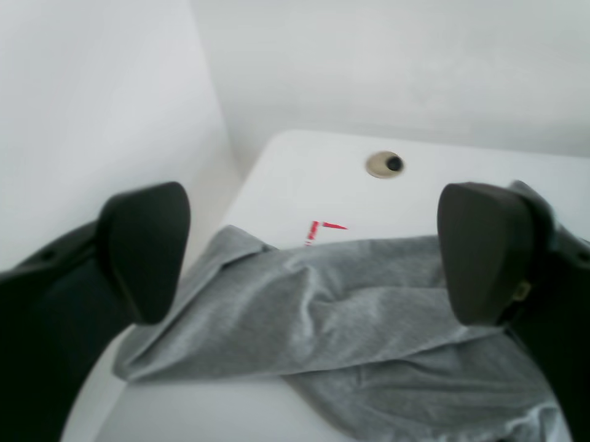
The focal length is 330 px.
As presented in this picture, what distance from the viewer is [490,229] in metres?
0.072

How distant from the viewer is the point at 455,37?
1.785 ft

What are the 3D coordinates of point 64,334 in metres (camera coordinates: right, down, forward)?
(-0.043, 0.022, 0.066)

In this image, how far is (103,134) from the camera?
54.5 centimetres

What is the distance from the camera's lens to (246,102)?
767 mm

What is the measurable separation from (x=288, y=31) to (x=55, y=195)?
469 millimetres

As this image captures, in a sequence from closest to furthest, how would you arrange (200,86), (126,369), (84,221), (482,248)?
(482,248)
(126,369)
(84,221)
(200,86)

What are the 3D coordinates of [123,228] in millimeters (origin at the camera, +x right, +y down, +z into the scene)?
(-39, 2, 80)

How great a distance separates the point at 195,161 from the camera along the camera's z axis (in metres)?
0.761

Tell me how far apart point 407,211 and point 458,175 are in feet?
0.386

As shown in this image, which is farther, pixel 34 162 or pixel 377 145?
pixel 377 145

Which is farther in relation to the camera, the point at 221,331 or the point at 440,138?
the point at 440,138

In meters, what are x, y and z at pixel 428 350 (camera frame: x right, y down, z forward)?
(0.144, 0.140, 0.349)

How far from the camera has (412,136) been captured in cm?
69.6

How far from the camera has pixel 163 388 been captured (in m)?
0.374

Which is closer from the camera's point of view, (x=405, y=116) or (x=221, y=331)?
(x=221, y=331)

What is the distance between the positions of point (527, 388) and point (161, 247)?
1.213 ft

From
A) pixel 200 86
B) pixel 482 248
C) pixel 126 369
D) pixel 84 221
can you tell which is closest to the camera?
pixel 482 248

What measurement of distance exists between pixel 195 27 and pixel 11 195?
1.445 ft

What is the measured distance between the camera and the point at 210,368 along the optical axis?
374 mm

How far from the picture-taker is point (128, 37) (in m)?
0.545

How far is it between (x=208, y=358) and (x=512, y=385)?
1.040 feet

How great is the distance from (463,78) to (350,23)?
0.226 meters
